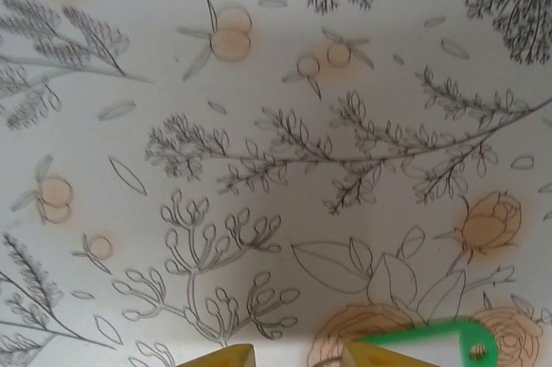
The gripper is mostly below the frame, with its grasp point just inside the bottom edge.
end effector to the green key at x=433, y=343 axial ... 1.7 cm
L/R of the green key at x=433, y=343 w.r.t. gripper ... right
